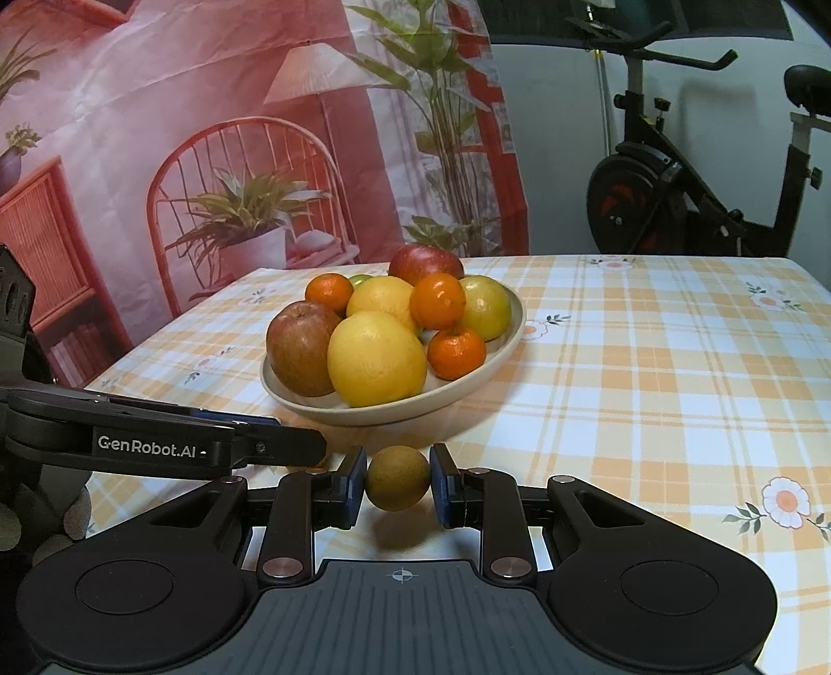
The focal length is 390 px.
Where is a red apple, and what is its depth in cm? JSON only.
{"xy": [298, 334], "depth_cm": 24.2}
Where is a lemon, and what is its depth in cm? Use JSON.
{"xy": [376, 362], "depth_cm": 20.5}
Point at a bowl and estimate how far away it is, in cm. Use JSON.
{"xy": [408, 411], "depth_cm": 20.2}
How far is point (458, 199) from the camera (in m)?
0.886
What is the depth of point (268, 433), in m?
0.159
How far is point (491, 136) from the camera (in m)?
0.851
